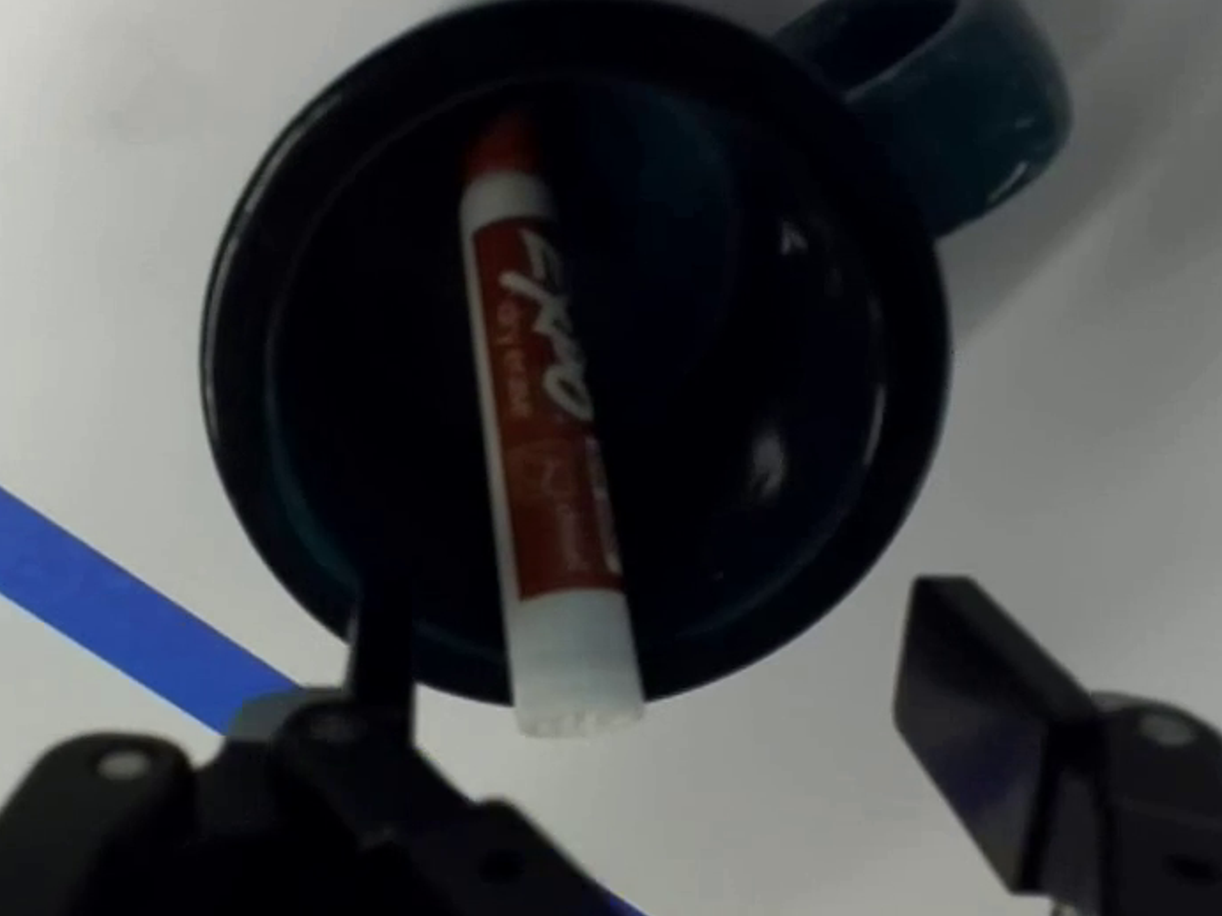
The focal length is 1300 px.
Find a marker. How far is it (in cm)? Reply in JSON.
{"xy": [543, 427], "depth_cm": 19.5}
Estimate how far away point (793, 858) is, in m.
0.33
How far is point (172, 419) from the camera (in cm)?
27.7
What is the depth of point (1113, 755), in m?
0.12
